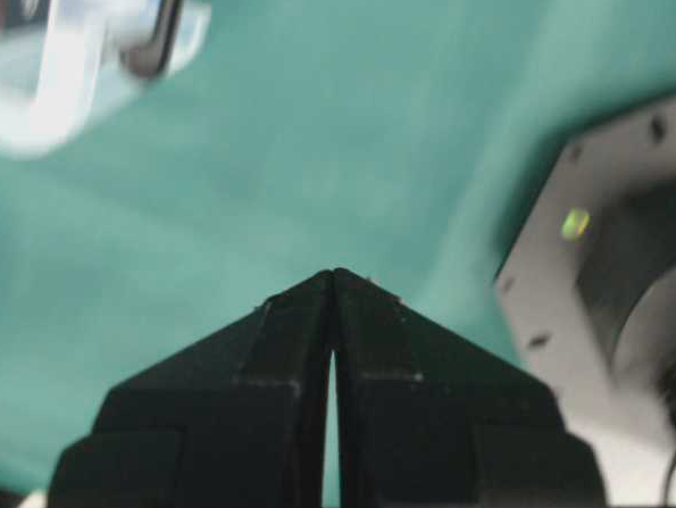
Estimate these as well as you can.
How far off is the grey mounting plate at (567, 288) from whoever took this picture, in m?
0.401 m
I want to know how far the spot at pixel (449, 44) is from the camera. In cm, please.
37.5 cm
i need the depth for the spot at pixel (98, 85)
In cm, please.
27.0 cm
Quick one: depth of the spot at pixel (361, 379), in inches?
3.8 in
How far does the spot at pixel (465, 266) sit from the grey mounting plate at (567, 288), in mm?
57 mm
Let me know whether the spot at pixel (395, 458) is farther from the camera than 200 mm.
No
